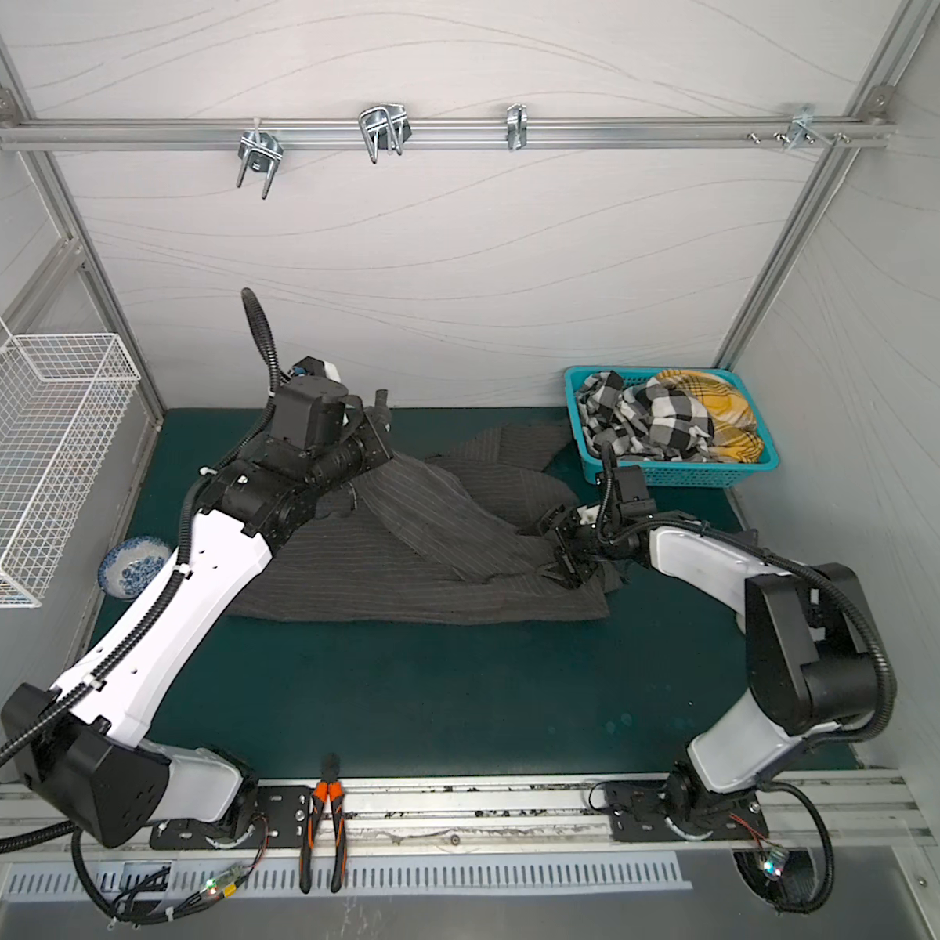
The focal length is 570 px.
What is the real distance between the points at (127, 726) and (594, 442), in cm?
92.7
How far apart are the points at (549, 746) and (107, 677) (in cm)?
64.0
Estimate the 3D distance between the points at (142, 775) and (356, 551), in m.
0.603
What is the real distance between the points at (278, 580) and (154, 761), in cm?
53.1
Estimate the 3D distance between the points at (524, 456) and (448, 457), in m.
0.154
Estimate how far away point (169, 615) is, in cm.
44.2
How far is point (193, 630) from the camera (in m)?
0.450
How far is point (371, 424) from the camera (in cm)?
64.2
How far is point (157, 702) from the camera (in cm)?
43.4
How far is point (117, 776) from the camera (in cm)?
39.5
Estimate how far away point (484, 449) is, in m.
1.167
